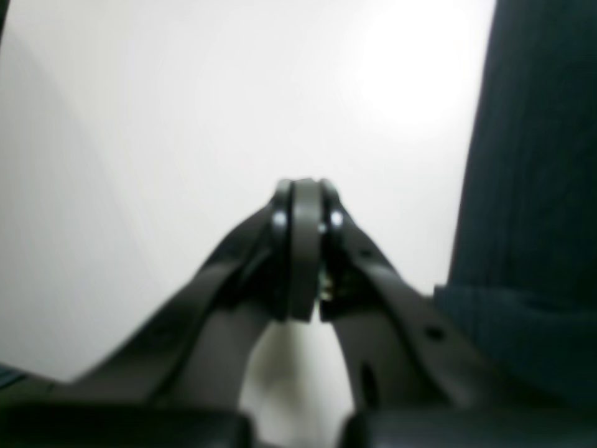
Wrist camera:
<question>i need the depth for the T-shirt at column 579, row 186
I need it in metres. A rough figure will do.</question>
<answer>It's about 0.15 metres away.</answer>
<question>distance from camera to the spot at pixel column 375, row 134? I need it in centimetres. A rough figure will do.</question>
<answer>I'd say 17 centimetres.</answer>
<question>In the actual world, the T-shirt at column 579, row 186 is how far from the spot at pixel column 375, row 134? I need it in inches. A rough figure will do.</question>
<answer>The distance is about 4 inches.</answer>
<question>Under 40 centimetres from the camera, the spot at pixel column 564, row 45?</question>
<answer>yes</answer>
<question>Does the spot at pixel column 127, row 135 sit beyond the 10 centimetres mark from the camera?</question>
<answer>yes</answer>
